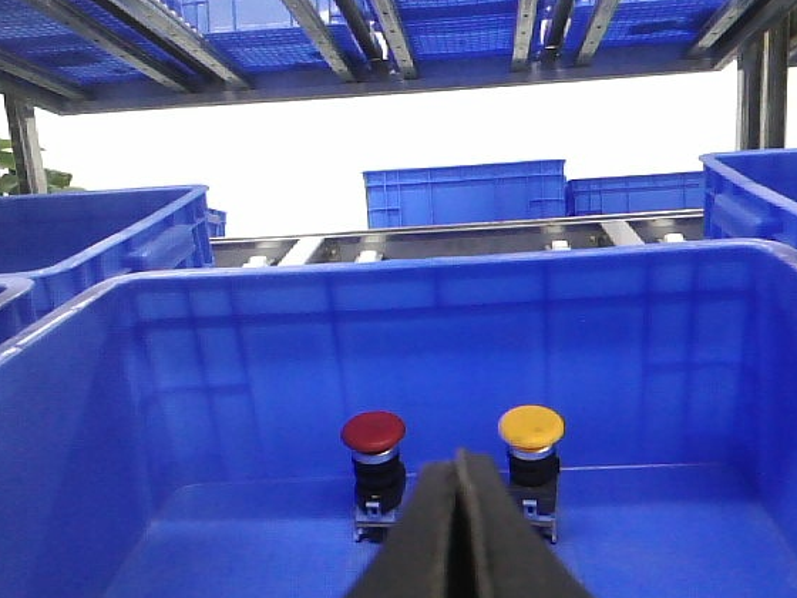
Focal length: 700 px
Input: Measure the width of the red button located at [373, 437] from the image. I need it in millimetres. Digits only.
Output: 39
